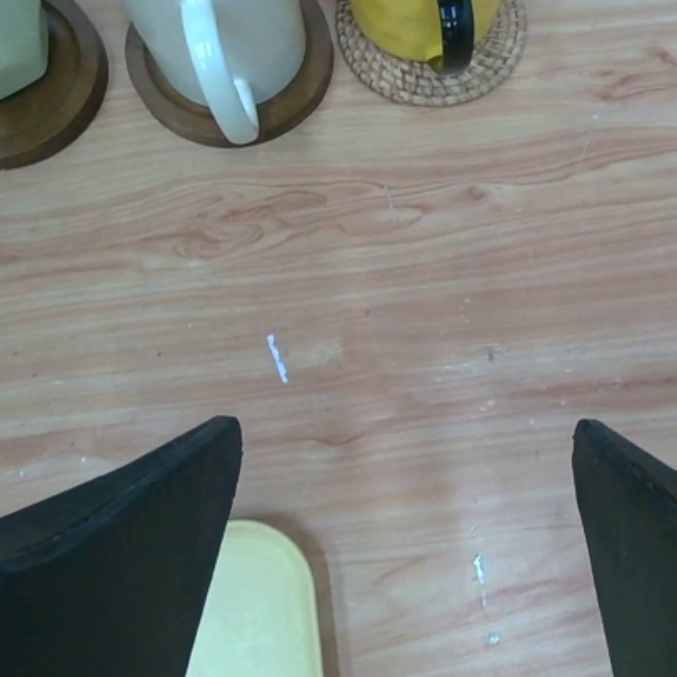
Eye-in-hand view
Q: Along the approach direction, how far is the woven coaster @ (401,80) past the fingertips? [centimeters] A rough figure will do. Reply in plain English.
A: The along-axis distance from the fingertips to the woven coaster @ (401,80) works out to 26 centimeters.
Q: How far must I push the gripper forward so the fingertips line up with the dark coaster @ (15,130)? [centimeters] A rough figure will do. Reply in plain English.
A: The approach-axis offset between the TCP and the dark coaster @ (15,130) is 22 centimeters.
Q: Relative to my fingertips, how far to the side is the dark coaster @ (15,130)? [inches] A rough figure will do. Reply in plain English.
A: The lateral move that lines the hand up with the dark coaster @ (15,130) is 8 inches to the left.
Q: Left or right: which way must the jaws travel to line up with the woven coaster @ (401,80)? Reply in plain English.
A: Measured against the claw, the woven coaster @ (401,80) lies left.
